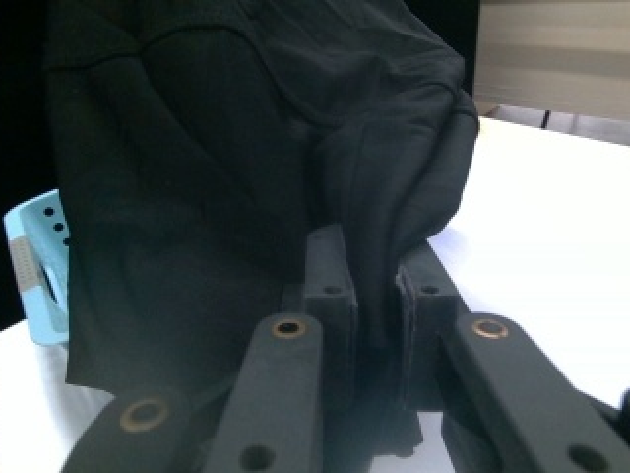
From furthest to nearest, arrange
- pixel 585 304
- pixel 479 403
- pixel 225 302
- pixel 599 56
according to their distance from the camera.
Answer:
pixel 599 56
pixel 585 304
pixel 225 302
pixel 479 403

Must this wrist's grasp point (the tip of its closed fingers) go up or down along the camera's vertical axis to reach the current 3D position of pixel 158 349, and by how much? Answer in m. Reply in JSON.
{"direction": "down", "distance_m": 0.029}

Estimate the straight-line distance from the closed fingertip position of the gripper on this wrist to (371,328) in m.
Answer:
0.023

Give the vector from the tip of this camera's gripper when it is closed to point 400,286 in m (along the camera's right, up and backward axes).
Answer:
(0.007, -0.002, 0.022)

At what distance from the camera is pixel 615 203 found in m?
0.347

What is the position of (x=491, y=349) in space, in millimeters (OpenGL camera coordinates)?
(27, -17, -65)

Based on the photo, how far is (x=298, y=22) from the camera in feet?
0.539

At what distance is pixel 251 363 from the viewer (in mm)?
64

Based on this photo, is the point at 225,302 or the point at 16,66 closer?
the point at 225,302

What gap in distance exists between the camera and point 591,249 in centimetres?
31.3

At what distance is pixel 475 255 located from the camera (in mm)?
332

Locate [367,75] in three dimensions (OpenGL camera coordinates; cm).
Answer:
(1.8, 5.4, -14.4)

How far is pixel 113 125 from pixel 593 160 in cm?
44.4

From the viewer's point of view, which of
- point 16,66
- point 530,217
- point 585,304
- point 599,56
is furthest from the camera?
point 599,56

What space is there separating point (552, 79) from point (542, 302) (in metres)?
1.330

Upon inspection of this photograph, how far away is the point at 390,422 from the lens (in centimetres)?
9.5

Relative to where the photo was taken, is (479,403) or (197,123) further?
(197,123)

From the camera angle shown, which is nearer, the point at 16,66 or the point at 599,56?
the point at 16,66

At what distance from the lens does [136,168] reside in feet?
0.487

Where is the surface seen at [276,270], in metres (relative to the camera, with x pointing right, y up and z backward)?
(-0.012, -0.011, -0.138)

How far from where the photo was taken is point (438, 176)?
0.113 m

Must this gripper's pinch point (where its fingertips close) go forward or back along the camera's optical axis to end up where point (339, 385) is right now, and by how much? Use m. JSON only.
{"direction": "back", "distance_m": 0.030}

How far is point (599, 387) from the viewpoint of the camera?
229 mm

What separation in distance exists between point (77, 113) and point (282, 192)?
0.287 feet

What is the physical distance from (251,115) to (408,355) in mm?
92

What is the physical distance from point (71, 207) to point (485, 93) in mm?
1599

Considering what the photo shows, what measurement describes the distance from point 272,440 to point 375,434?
5.3 cm
